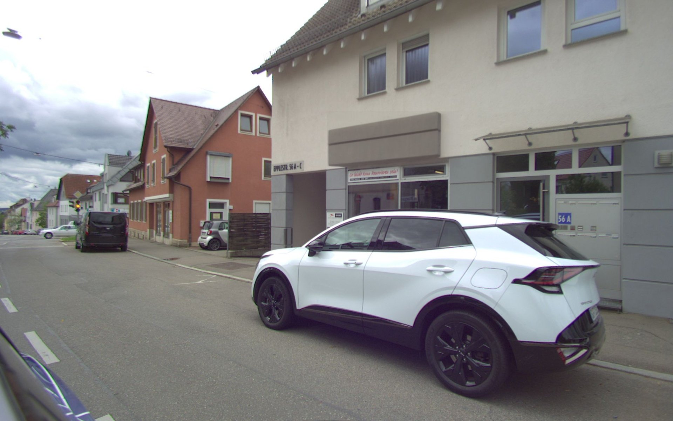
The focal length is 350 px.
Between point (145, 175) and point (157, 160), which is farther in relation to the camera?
point (145, 175)

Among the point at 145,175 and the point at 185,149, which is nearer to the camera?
the point at 185,149

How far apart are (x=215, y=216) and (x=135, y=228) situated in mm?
14559

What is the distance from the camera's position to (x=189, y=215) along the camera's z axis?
784 inches

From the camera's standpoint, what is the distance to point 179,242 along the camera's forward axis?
19.5 meters

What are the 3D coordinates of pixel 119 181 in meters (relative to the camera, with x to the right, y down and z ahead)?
(-26.48, -3.34, 43.61)

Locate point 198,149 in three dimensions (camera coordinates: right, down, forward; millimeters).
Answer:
(-7548, -3284, 19866)

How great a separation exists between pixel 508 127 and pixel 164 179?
20.4 m

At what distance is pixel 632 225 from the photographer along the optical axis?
561cm

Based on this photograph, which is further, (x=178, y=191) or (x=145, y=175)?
(x=145, y=175)

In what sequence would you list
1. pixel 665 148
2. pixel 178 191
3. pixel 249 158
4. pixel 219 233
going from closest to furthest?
pixel 665 148 → pixel 219 233 → pixel 178 191 → pixel 249 158

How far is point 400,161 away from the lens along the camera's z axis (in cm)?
843

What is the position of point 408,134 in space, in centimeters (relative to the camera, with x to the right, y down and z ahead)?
(179, -168, 807)

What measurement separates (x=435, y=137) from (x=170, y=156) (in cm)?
1780

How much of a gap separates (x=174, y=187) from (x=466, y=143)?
18.2 m

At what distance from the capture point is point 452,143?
24.7 ft

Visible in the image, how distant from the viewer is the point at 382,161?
28.7ft

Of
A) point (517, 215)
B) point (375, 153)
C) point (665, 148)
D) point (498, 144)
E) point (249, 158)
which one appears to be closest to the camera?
point (517, 215)

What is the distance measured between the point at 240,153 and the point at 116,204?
30.3 meters

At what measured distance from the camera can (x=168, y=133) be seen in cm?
2133

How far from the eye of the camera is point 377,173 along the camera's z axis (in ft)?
29.1

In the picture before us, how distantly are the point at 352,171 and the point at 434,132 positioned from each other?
96.9 inches

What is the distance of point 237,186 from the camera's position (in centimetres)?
2171
